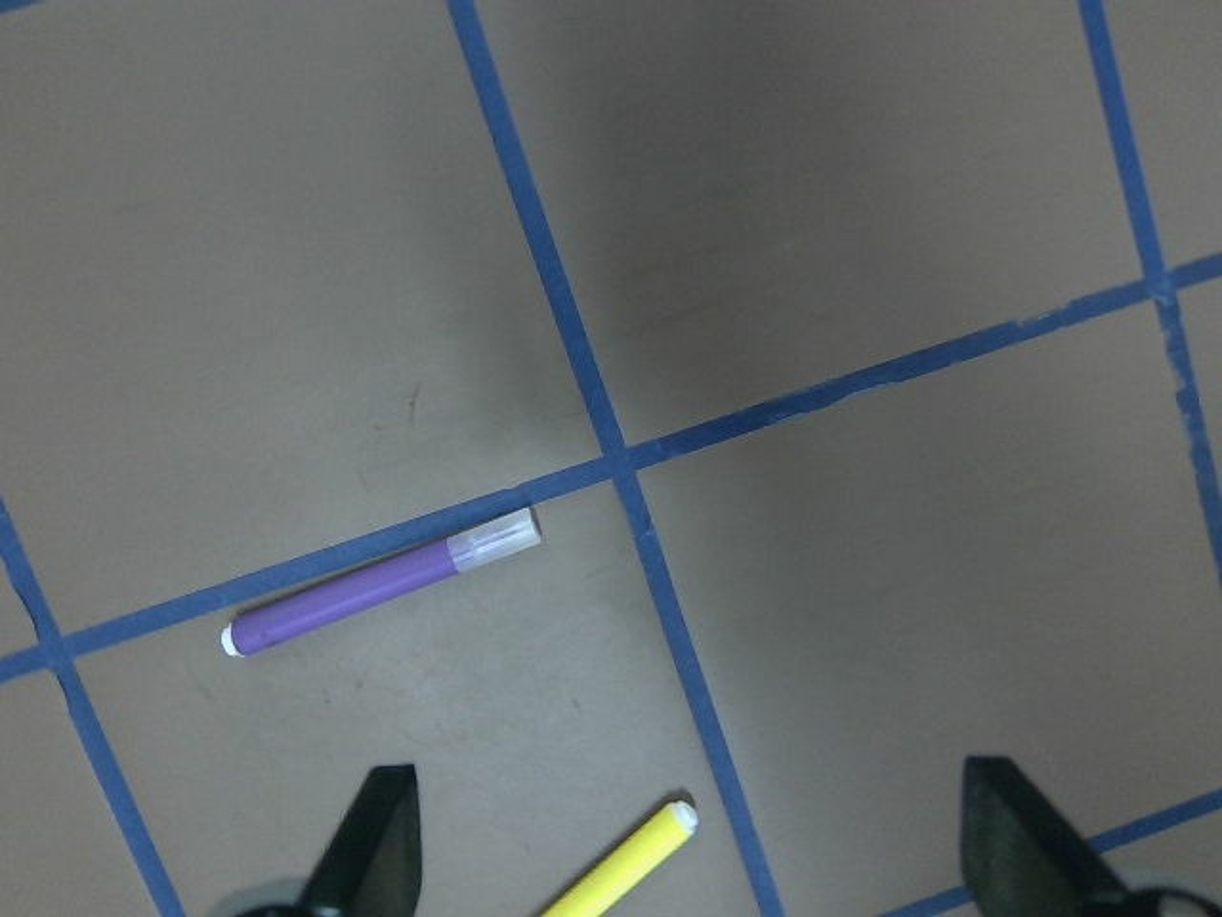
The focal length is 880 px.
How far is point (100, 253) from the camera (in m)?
0.328
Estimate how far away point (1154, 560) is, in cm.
38.2
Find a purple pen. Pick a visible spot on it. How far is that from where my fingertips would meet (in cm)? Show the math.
Where the fingertips would meet: at (684, 778), depth: about 16.0 cm
Purple pen: at (401, 574), depth: about 34.6 cm
Ahead = object depth - fingertip depth = 34.6 - 16.0 = 18.6 cm
Right of the fingertips: about -9.7 cm
Down from the fingertips: about -1.3 cm
Total distance = sqrt(ahead^2 + right^2 + down^2) = sqrt(18.6^2 + (-9.7)^2 + (-1.3)^2) = 21.0 cm
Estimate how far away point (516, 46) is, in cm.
33.1
